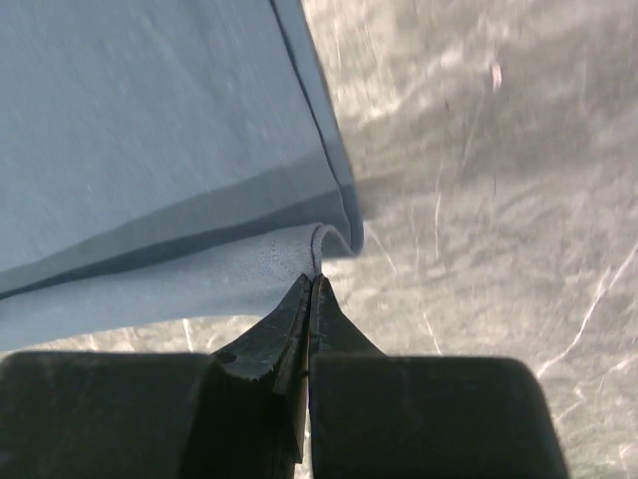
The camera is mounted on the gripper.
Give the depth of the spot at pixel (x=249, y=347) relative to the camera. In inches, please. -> Roughly 3.2 in.
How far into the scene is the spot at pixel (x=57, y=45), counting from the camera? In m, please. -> Roughly 0.175 m.
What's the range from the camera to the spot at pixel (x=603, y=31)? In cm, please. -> Roughly 14.2 cm.
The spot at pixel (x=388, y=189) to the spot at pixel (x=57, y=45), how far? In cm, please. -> Around 16.4 cm.
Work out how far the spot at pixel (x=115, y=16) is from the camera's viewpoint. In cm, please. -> That's 16.5 cm.
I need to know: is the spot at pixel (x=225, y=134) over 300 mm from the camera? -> No.
